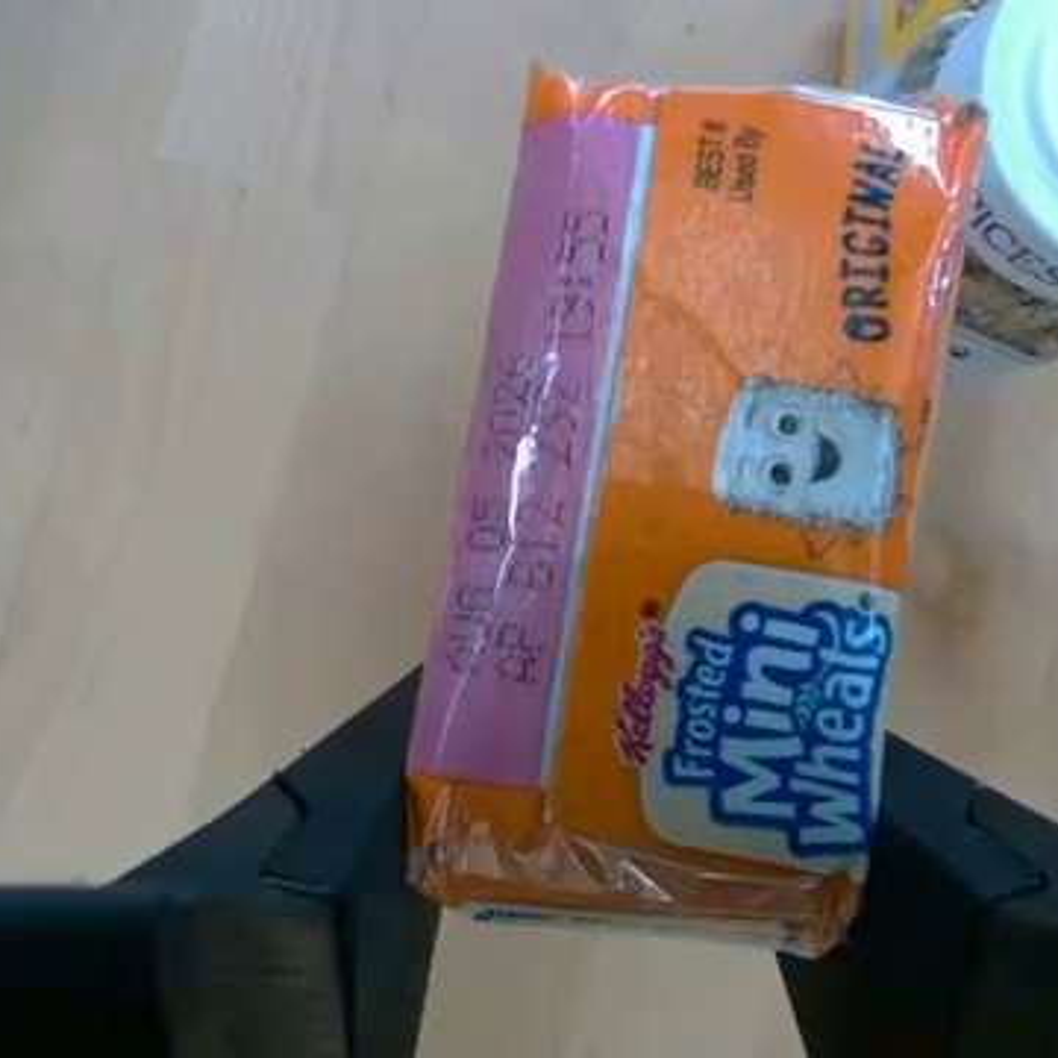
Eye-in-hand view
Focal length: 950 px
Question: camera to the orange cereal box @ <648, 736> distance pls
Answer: Depth: 7.2cm.

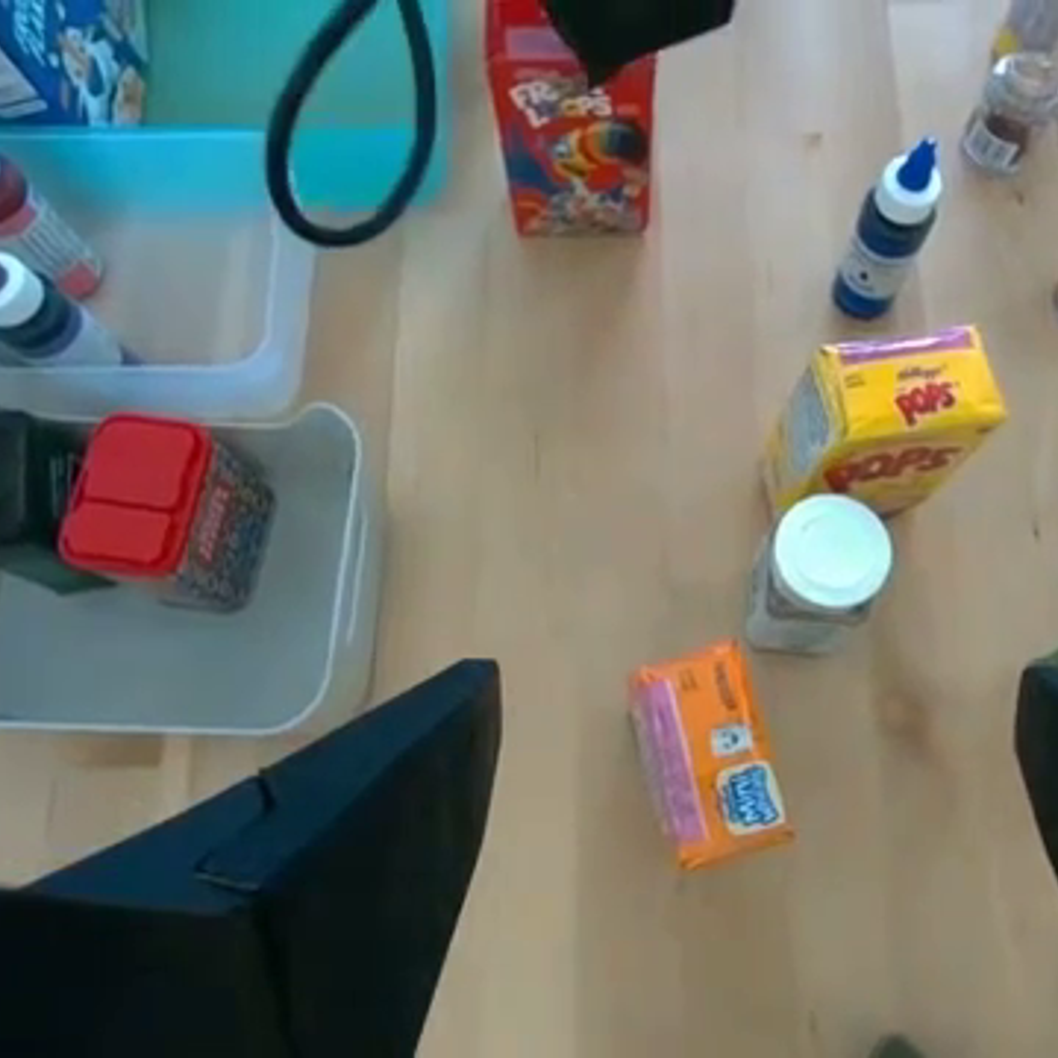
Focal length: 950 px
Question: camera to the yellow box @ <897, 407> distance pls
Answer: Depth: 35.9cm.

